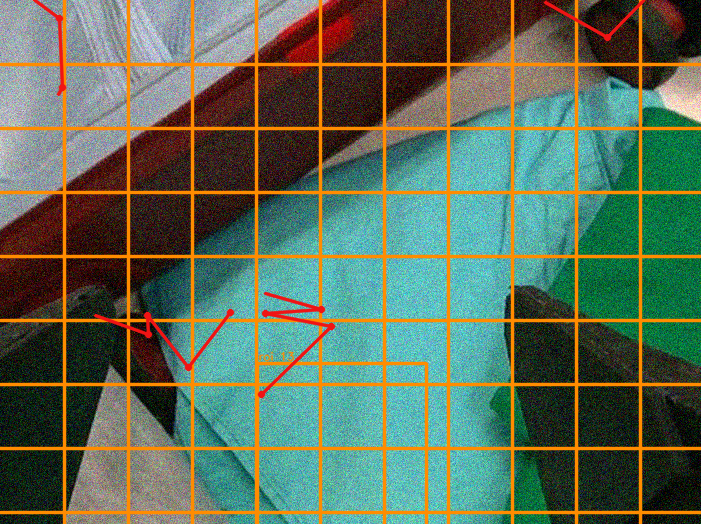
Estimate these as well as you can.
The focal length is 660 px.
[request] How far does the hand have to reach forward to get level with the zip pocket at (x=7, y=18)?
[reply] 23.2cm
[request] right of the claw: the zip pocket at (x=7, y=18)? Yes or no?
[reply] no
